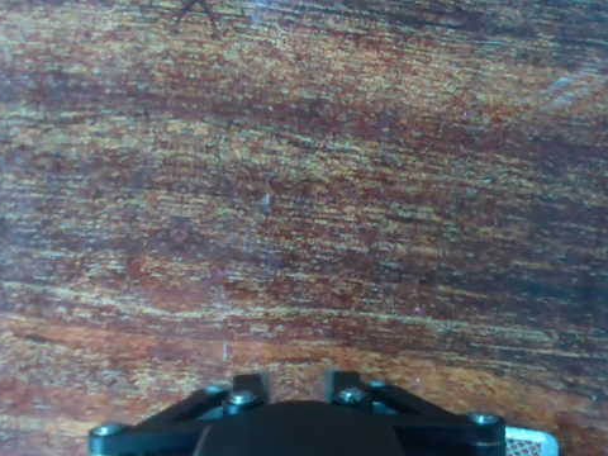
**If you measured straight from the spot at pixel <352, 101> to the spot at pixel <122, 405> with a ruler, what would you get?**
Around 7 inches.

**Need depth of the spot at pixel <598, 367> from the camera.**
Around 11 inches.

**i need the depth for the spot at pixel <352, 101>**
Around 11 inches.

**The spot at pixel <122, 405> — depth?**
Around 11 inches.

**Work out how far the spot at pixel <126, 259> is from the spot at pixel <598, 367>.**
Around 10 inches.

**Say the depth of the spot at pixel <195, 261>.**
Around 11 inches.

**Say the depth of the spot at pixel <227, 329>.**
Around 11 inches.

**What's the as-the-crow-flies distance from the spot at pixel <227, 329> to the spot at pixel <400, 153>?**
Around 5 inches.

